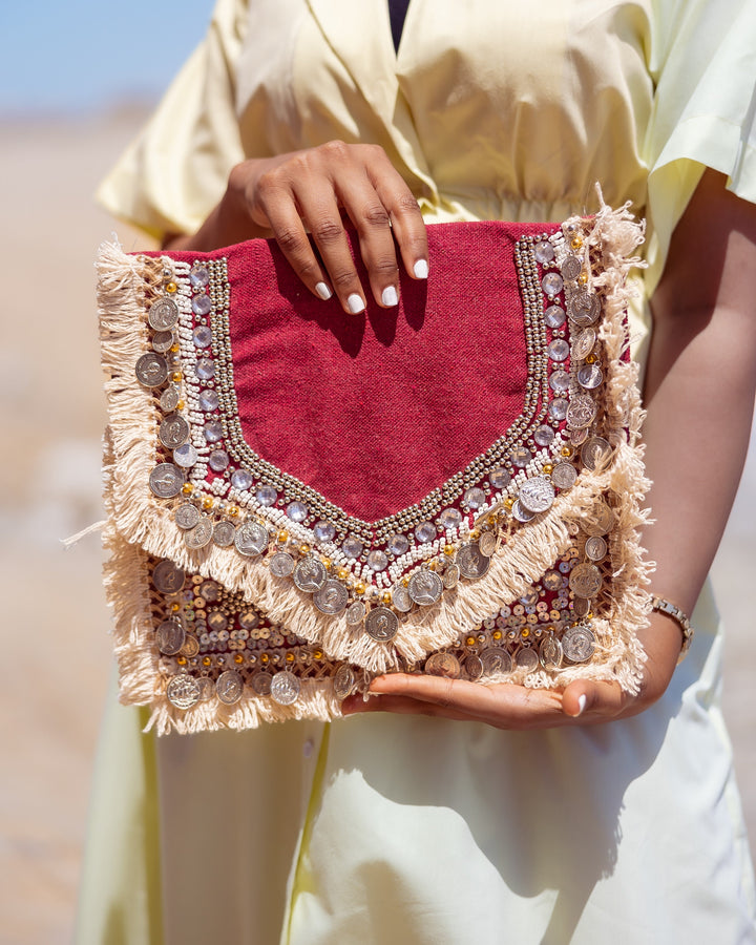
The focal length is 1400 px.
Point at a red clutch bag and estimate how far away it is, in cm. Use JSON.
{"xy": [372, 471], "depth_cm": 76.6}
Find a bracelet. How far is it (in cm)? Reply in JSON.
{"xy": [678, 620], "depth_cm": 79.6}
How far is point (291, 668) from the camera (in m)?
0.779
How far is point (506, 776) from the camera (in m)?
0.802
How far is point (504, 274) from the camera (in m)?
0.758
